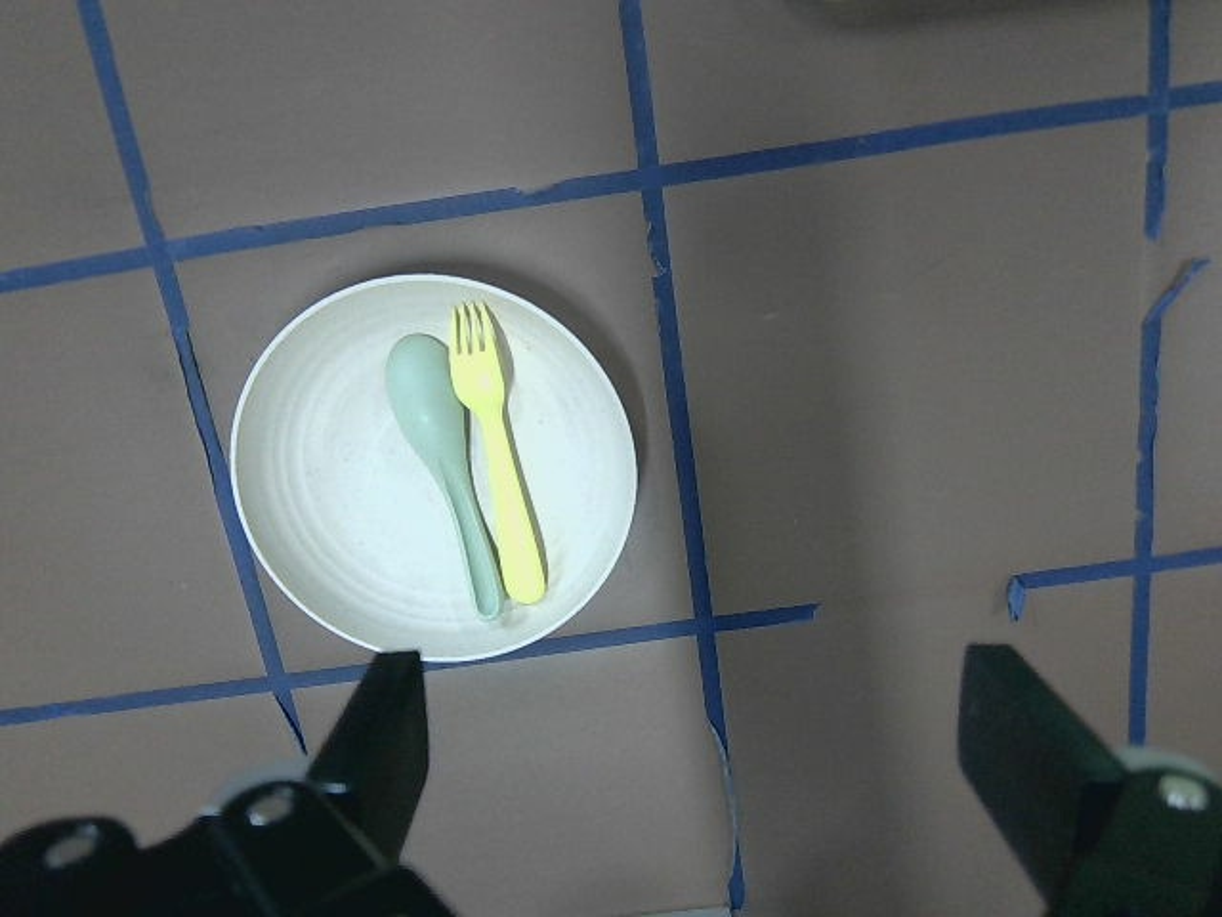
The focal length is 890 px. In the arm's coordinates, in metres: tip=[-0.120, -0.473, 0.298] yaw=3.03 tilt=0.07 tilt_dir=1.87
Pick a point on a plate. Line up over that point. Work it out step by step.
Plate: at (346, 516)
Where the gripper would land: (646, 375)
Error right in the image ≈ -0.158 m
Error up in the image ≈ -0.072 m
Image right, in the arm's axes = (cos(yaw), sin(yaw)) = (cos(3.03), sin(3.03)) = (-0.994, 0.111)
Image up, in the arm's axes = (-sin(yaw), cos(yaw)) = (-0.111, -0.994)
Move = error right · image right + error up · image up = -0.158 · (-0.994, 0.111) + (-0.072) · (-0.111, -0.994) = (0.165, 0.054) m
Goal = tip + move = (-0.120, -0.473) + (0.165, 0.054) = (0.045, -0.419) m
Distance to move = √(0.165² + 0.054²) = 0.174 m
Lined up before moving (within 0.02 m)? 0.174 ≥ 0.02, so no
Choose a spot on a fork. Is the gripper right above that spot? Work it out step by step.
Fork: at (478, 373)
Where the gripper would land: (646, 375)
Error right in the image ≈ -0.081 m
Error up in the image ≈ 0.007 m
Image right, in the arm's axes = (cos(yaw), sin(yaw)) = (cos(3.03), sin(3.03)) = (-0.994, 0.111)
Image up, in the arm's axes = (-sin(yaw), cos(yaw)) = (-0.111, -0.994)
Move = error right · image right + error up · image up = -0.081 · (-0.994, 0.111) + 0.007 · (-0.111, -0.994) = (0.080, -0.016) m
Goal = tip + move = (-0.120, -0.473) + (0.080, -0.016) = (-0.040, -0.489) m
Distance to move = √(0.080² + (-0.016)²) = 0.082 m
Lined up (within 0.02 m)? 0.082 ≥ 0.02, so no
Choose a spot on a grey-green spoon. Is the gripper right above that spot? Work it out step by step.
Grey-green spoon: at (426, 405)
Where the gripper would land: (646, 375)
Error right in the image ≈ -0.108 m
Error up in the image ≈ -0.009 m
Image right, in the arm's axes = (cos(yaw), sin(yaw)) = (cos(3.03), sin(3.03)) = (-0.994, 0.111)
Image up, in the arm's axes = (-sin(yaw), cos(yaw)) = (-0.111, -0.994)
Move = error right · image right + error up · image up = -0.108 · (-0.994, 0.111) + (-0.009) · (-0.111, -0.994) = (0.108, -0.003) m
Goal = tip + move = (-0.120, -0.473) + (0.108, -0.003) = (-0.012, -0.476) m
Distance to move = √(0.108² + (-0.003)²) = 0.108 m
Lined up (within 0.02 m)? 0.108 ≥ 0.02, so no
